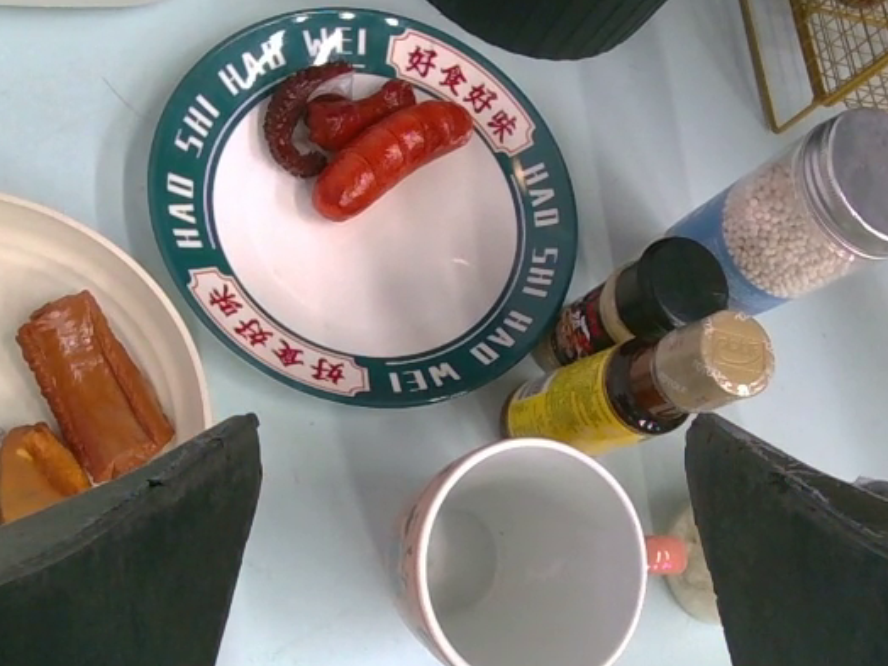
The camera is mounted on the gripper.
[request] in camera coordinates (x right, y down, z forward), what is the position of the mug? use inches.
[reply] [0.8, 3.7, 11.8]
[request] Camera-frame coordinates of the silver-lidded jar (x right, y down, z forward), in inches?
[reply] [5.0, -2.0, 10.5]
